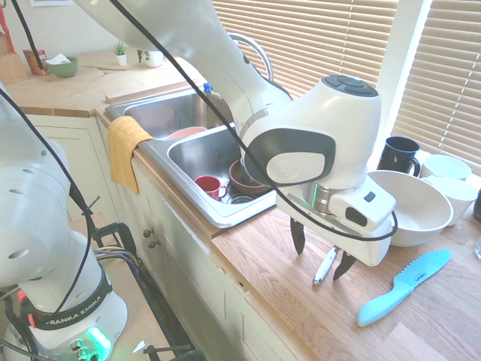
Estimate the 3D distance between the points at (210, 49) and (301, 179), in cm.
19.6
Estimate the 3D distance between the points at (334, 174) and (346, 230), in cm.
10.7
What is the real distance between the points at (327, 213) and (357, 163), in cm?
10.0
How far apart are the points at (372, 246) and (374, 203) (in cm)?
6.0
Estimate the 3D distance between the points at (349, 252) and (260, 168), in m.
0.22
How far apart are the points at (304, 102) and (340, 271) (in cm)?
30.4
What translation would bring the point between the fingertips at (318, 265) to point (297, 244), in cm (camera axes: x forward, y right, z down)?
0.3, -3.9, -3.8
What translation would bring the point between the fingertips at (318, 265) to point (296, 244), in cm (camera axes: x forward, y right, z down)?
0.5, -4.0, -3.7
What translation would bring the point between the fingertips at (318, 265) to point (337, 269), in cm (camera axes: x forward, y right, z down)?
-5.5, 1.9, -0.8
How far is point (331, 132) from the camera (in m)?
0.34
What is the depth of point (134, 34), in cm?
26.1
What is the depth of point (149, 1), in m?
0.24
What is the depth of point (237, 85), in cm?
41.2
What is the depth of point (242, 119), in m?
0.40
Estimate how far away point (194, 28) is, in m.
0.30
